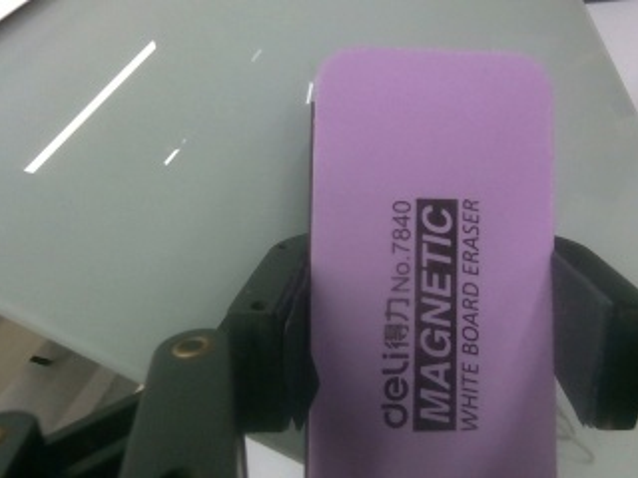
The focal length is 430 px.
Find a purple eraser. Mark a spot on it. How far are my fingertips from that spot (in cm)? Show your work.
Where the fingertips would meet: pixel (419, 267), depth ≈ 11.4 cm
Purple eraser: pixel (433, 407), depth ≈ 8.5 cm
Ahead = object depth - fingertip depth = 8.5 - 11.4 = -2.9 cm
Right of the fingertips ≈ 0.0 cm
Down from the fingertips ≈ 2.5 cm
Straight-line distance = √(ahead² + right² + down²) = √((-2.9)² + 0.0² + 2.5²) = 3.8 cm
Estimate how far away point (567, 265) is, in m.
0.083
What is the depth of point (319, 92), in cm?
8.8
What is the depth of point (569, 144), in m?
0.182
